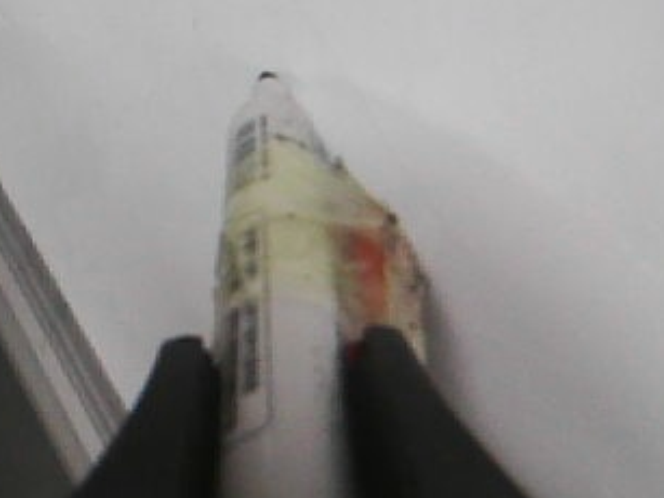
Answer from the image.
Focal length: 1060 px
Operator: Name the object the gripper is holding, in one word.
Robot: Marker
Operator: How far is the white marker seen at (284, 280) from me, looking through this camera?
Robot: It's 12 centimeters away.
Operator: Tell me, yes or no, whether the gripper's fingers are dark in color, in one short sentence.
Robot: Yes, the gripper's fingers are dark.
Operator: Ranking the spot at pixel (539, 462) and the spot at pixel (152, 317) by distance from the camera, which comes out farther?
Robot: It would be the spot at pixel (152, 317).
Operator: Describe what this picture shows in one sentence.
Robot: Two black gripper fingers hold a white marker with yellowish tape around it and a reddish patch on its side, against a plain, light-colored surface.
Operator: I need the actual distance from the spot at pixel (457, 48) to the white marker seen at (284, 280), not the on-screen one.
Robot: Around 7 centimeters, point to point.
